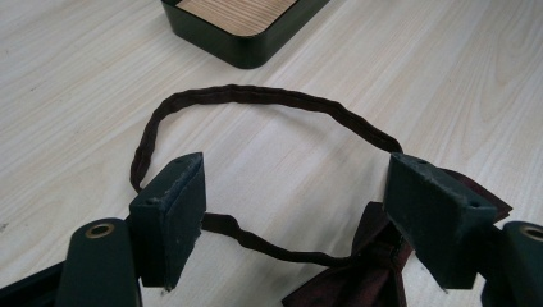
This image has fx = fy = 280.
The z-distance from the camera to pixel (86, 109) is 19 cm.
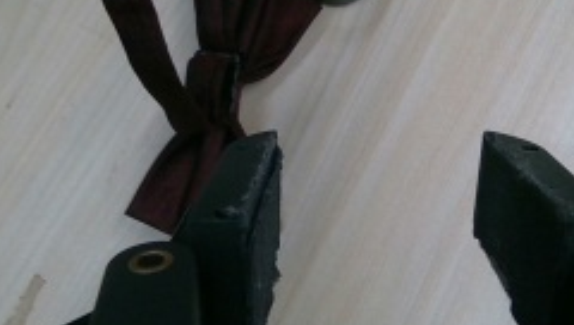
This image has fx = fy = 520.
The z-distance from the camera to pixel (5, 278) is 23 cm.
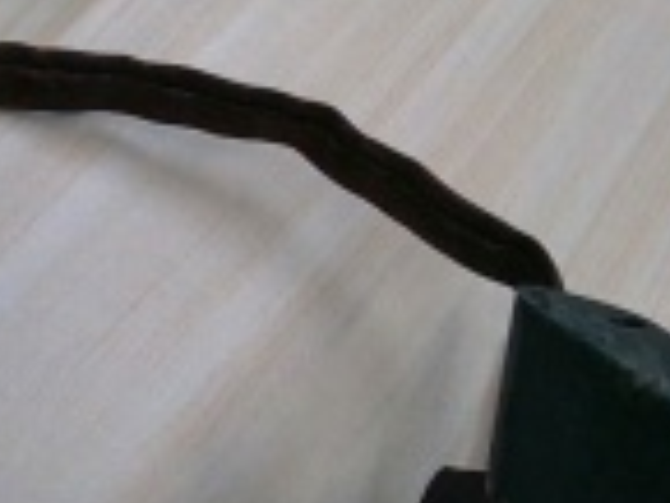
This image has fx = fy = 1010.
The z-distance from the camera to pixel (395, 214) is 19 cm.
